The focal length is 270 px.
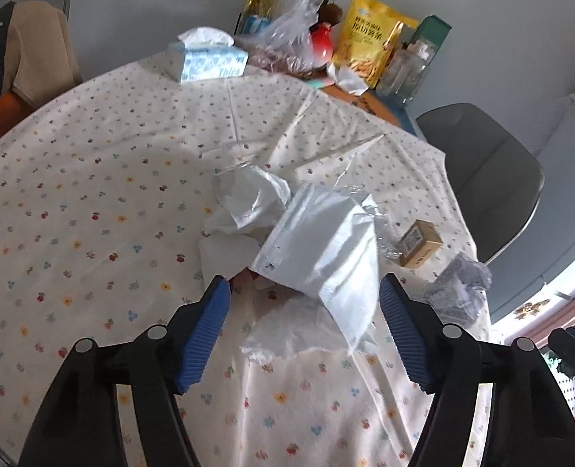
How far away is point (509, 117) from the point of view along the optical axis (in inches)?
30.90

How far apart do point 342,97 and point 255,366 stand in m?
0.615

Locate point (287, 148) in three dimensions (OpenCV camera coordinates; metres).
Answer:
(0.000, -0.113, 0.352)

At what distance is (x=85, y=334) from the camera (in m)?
0.138

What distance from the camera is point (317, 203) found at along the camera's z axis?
0.193 metres

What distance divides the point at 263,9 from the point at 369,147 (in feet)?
1.721

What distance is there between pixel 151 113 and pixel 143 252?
224mm

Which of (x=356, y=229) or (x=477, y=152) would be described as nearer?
(x=356, y=229)

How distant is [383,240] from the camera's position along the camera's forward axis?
285 millimetres

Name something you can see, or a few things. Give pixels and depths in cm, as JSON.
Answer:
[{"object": "bench", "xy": [82, 200], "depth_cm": 19.8}, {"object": "white mask pack", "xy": [326, 245], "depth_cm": 17.0}, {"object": "small brown box", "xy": [419, 243], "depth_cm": 25.3}]

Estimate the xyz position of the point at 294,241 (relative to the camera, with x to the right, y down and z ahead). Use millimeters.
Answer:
(5, 5, 169)

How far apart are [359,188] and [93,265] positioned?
31.5 cm

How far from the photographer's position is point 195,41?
37.7 centimetres

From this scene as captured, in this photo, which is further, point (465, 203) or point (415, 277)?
point (465, 203)

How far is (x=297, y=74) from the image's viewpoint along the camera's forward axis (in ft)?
1.872

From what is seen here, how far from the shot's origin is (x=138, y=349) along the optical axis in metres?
0.068

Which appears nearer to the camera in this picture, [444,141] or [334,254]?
[334,254]

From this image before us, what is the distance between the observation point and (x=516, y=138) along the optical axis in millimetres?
826
